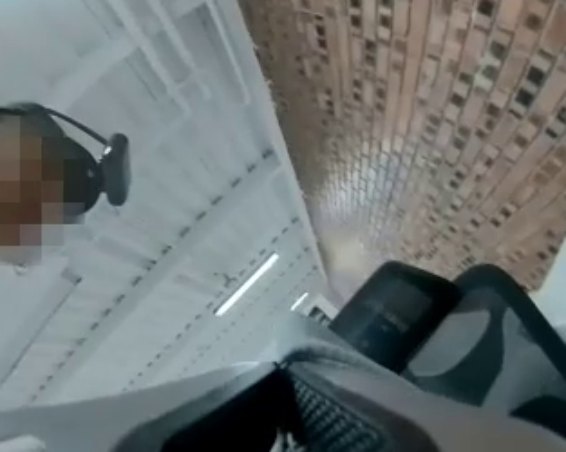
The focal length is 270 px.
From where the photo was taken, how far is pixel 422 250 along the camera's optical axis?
1.59m

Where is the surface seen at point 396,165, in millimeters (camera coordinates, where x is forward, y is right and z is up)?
(1207, 530, 284)

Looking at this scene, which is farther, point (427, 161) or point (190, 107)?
point (190, 107)

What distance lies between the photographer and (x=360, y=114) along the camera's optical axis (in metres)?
1.14

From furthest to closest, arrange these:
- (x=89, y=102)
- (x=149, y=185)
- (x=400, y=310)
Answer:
(x=149, y=185) → (x=89, y=102) → (x=400, y=310)

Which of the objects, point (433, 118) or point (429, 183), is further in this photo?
point (429, 183)

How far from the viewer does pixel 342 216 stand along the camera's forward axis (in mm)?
2274

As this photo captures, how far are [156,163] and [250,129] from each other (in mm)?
826

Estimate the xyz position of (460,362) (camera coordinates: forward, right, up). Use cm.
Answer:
(41.9, 32.6, -25.1)

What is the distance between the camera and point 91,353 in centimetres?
222.5

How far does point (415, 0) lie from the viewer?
1.872 ft

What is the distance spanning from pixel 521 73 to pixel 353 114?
2.428 feet

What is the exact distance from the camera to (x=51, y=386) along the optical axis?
7.051ft

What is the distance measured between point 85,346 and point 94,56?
8.382 ft

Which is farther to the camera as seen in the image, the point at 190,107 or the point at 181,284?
the point at 181,284

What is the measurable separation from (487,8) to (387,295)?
702mm

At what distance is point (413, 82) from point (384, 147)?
409 mm

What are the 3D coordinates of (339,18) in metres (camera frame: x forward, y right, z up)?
(0.811, 0.192, 0.719)

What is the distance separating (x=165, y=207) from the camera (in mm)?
2086

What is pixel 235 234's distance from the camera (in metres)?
2.84

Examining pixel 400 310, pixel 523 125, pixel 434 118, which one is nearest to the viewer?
pixel 400 310

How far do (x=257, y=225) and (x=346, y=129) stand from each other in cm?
189.0

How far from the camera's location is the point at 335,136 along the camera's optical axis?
4.716 ft
